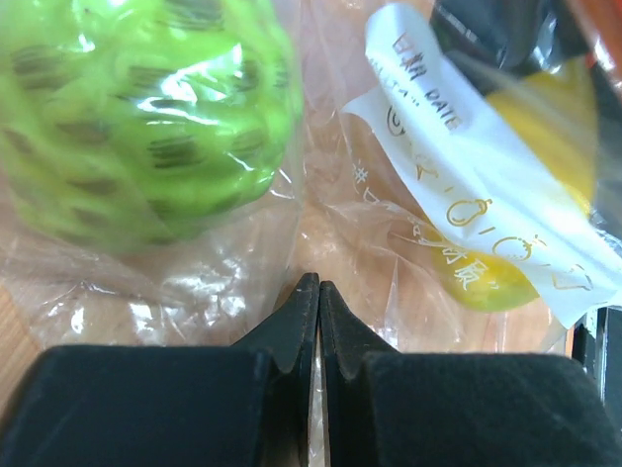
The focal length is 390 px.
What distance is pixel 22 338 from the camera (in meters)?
0.11

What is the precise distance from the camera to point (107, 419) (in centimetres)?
3.1

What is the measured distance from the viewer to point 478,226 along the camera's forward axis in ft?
0.33

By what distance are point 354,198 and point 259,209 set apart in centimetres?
4.0

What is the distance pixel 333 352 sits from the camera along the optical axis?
77 millimetres

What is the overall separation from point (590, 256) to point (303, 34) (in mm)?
139

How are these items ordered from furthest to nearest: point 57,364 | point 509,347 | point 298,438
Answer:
point 509,347
point 298,438
point 57,364

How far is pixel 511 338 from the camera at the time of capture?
0.19 m

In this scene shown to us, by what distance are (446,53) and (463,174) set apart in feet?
0.13

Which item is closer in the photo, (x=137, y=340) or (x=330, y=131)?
(x=137, y=340)

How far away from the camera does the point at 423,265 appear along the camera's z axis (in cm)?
16.7

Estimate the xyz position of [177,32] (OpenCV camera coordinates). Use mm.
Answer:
(-26, -39, 75)

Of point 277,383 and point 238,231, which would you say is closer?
point 277,383

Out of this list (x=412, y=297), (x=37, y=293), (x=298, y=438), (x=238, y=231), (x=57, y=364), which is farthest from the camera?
(x=412, y=297)

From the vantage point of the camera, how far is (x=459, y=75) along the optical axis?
99 millimetres

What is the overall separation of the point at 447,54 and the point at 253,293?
0.10 m

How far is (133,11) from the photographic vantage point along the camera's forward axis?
73 millimetres

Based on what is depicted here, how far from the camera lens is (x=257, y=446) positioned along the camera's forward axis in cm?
3.3

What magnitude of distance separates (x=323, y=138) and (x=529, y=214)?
83 millimetres

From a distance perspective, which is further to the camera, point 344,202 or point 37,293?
point 344,202

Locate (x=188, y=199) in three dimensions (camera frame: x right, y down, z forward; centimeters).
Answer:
(-2.7, -0.7, 8.5)

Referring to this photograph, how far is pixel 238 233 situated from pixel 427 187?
68 mm

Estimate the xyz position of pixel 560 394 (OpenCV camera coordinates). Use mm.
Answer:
(21, 13, 31)
